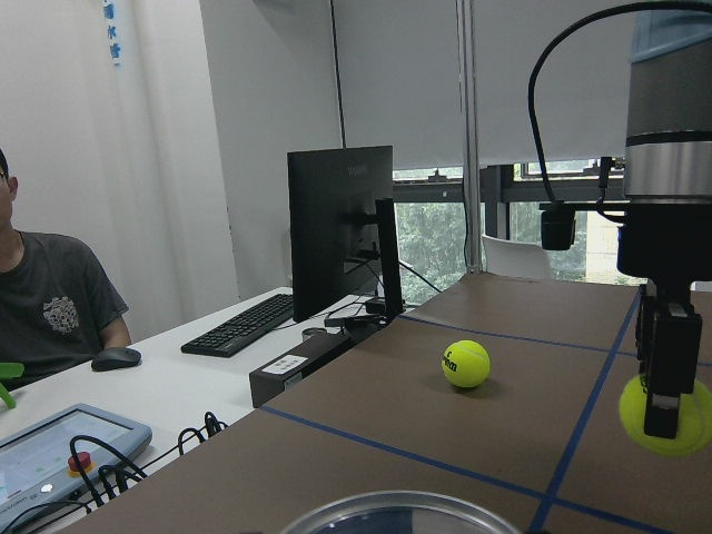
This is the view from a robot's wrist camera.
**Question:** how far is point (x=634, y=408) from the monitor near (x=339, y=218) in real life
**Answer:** 75 centimetres

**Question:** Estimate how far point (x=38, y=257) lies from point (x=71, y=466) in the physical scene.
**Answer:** 81 centimetres

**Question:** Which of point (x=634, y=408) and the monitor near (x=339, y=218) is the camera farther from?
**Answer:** the monitor near (x=339, y=218)

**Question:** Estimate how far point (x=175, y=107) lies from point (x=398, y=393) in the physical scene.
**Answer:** 199 centimetres

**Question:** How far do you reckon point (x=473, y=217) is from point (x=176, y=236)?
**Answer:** 165 centimetres

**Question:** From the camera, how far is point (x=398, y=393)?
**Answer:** 74 centimetres

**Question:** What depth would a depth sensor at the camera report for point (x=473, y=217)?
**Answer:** 132 centimetres

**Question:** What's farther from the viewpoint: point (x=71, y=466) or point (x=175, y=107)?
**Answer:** point (x=175, y=107)

